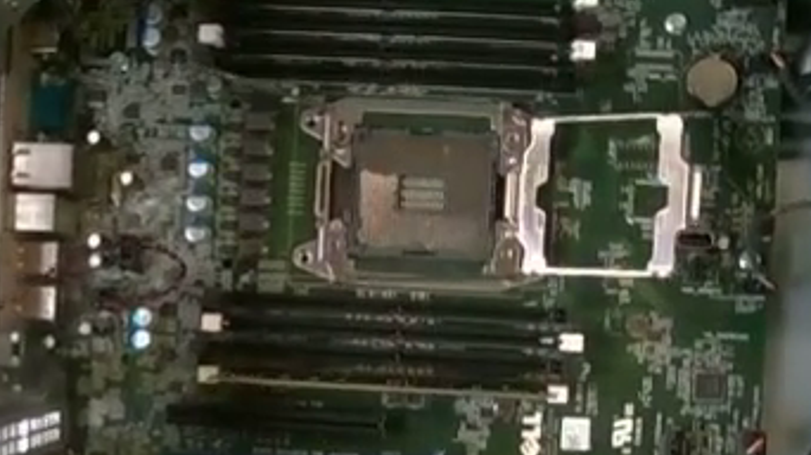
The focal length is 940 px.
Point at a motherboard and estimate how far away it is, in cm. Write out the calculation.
Position in the image: (425, 235)
Edge pixels: (60, 345), (762, 345)
Size in the image = 762 - 60 = 702 px
True size ≈ 29.1 cm
Distance = focal length × true size / size in the image = 940 × 29.1 / 702 = 39.0 cm
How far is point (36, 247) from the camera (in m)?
0.374
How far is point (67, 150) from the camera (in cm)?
36.1
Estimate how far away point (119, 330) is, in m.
0.392
